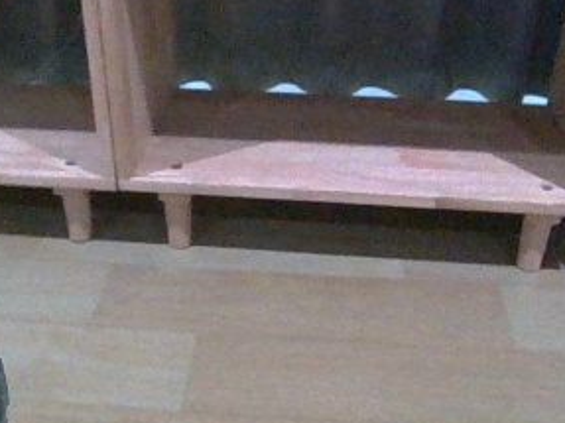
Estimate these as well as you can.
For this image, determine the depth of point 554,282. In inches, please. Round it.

39 in

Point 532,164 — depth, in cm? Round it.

105 cm

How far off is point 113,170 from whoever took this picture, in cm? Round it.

101 cm

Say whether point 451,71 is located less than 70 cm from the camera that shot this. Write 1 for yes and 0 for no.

0

